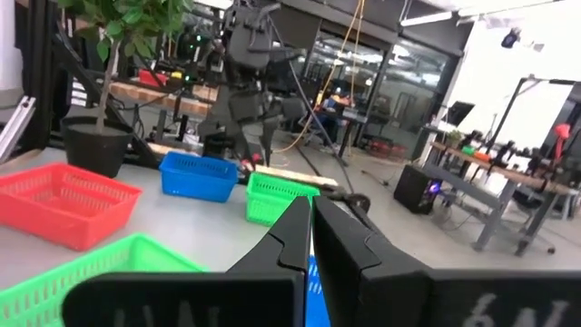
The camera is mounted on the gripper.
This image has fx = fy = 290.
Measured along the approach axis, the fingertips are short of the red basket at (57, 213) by 9.5 in.
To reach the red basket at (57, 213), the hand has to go left.
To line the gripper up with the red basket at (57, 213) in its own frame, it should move 12.6 in to the left and 5.6 in down.
